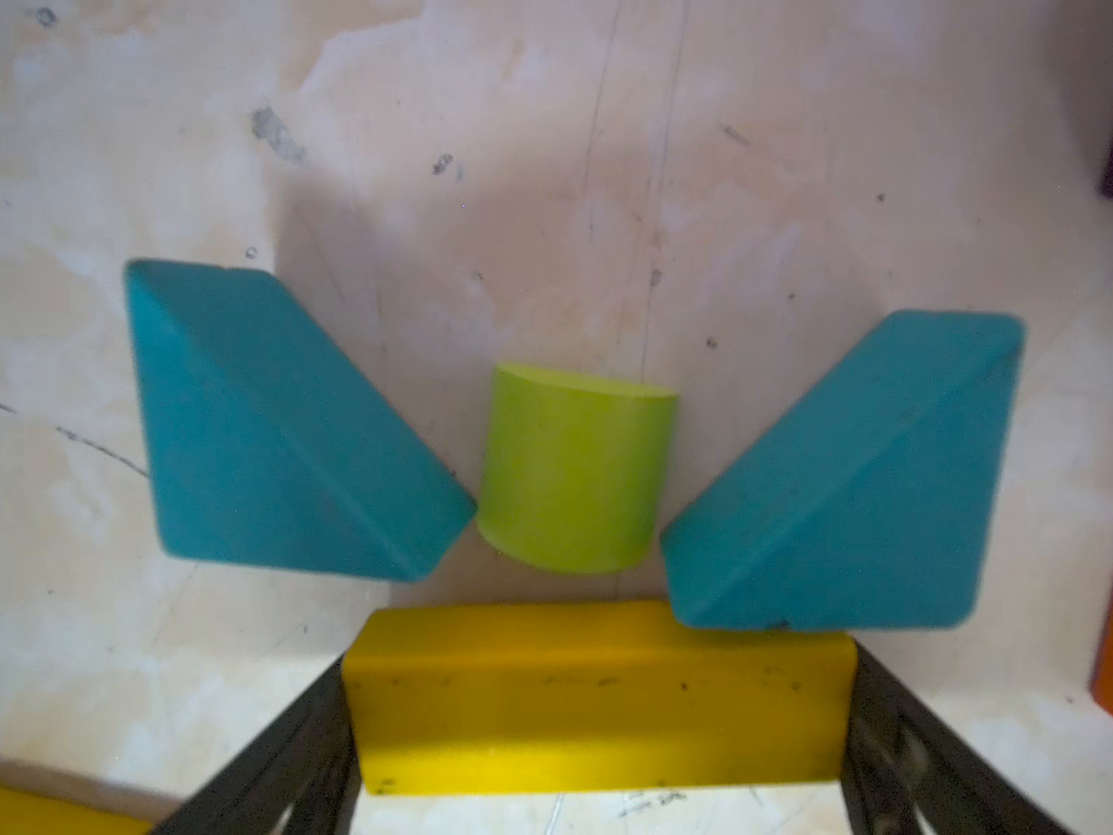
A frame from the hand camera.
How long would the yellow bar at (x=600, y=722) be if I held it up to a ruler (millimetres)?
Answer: 89
